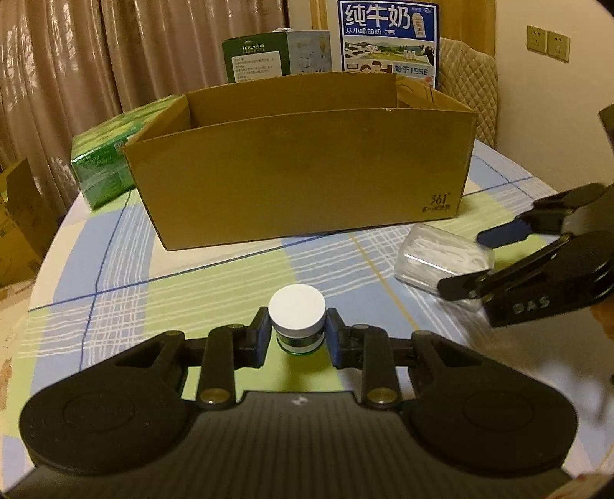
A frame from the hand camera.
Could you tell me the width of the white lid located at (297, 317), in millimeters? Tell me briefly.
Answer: The white lid located at (297, 317) measures 29 millimeters across.
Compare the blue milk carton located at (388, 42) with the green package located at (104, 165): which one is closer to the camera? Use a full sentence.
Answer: Of the blue milk carton located at (388, 42) and the green package located at (104, 165), nearest the camera position is the green package.
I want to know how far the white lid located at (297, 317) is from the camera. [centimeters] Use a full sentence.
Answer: Looking through the camera, the white lid located at (297, 317) is about 14.0 centimeters away.
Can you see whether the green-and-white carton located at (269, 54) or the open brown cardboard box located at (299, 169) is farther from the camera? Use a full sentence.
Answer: Checking the green-and-white carton located at (269, 54) against the open brown cardboard box located at (299, 169), the farther from the camera turns out to be the green-and-white carton.
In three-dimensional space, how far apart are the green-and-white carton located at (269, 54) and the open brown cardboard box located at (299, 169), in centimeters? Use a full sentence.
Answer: The real-world distance between the green-and-white carton located at (269, 54) and the open brown cardboard box located at (299, 169) is approximately 29.5 centimeters.
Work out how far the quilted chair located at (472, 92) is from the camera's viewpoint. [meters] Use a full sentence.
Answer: From the lens, the quilted chair located at (472, 92) is about 0.672 meters away.
